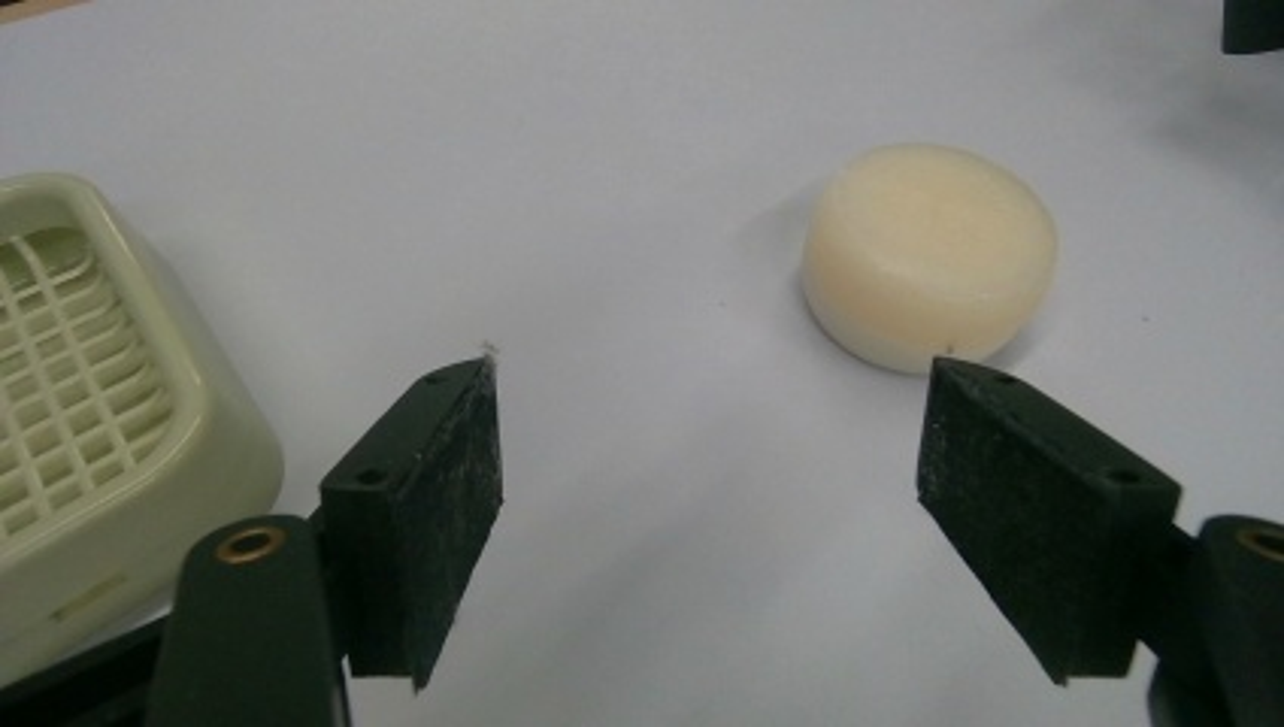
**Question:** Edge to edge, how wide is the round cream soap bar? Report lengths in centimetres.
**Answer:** About 6 centimeters.

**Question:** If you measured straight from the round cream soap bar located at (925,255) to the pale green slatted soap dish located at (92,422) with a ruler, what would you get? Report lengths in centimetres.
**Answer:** About 21 centimeters.

